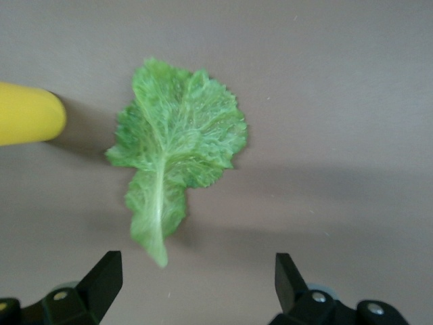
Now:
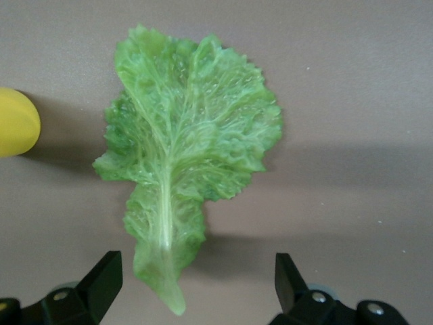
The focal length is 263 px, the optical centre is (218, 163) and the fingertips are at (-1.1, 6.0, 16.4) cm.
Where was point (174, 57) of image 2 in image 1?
[174, 81]
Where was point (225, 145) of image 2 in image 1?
[205, 147]
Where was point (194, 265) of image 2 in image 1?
[175, 236]
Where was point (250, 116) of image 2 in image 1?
[225, 128]
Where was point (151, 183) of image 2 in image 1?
[150, 170]
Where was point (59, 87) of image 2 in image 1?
[83, 93]
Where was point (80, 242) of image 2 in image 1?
[85, 214]
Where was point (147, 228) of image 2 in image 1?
[143, 203]
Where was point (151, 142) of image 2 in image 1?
[151, 140]
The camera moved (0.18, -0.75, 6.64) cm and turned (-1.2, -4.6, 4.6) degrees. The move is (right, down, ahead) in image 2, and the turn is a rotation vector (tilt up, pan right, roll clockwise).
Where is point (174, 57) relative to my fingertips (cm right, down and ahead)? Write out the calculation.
Same point in image 1: (174, 81)
Lens distortion: small
Corrected for the turn = (174, 81) rotated by (1.2, 4.6, -4.6) degrees = (189, 79)
Disparity in y = 79 - 57 = 22 px
Pixels from centre = 79 - 163 = -84 px
Depth = (focal length · move down - pixels from centre · move ahead) / disparity = (263 · (-0.75) - (-84) · 6.64) / 22 = (-197.25 - (-557.76)) / 22 = 360.51 / 22 = 16.4 cm
Right of the camera = (x - centre x) · depth / focal length = (174 - 218) · 16.4 / 263 = -2.7 cm
Down from the camera = (y - centre y) · depth / focal length = (57 - 163) · 16.4 / 263 = -6.6 cm
Offset = (right, down, depth) - fingertips = (-2.7, -6.6, 16.4) - (-1.1, 6.0, 16.4) = (-1.6, -12.6, 0.0) cm
Between the fingers? no
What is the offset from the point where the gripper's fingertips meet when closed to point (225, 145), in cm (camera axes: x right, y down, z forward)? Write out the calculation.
Same point in image 1: (205, 147)
Lens distortion: small
Corrected for the turn = (205, 147) rotated by (1.2, 4.6, -4.6) degrees = (225, 142)
Disparity in y = 142 - 145 = -3 px, too small to triangulate
Depth by eye ≈ 16.5 cm
Right of the camera = (x - centre x) · depth / focal length = (225 - 218) · 16.5 / 263 = 0.4 cm
Down from the camera = (y - centre y) · depth / focal length = (145 - 163) · 16.5 / 263 = -1.1 cm
Offset = (right, down, depth) - fingertips = (0.4, -1.1, 16.5) - (-1.1, 6.0, 16.4) = (1.5, -7.1, 0.1) cm
Between the fingers? no
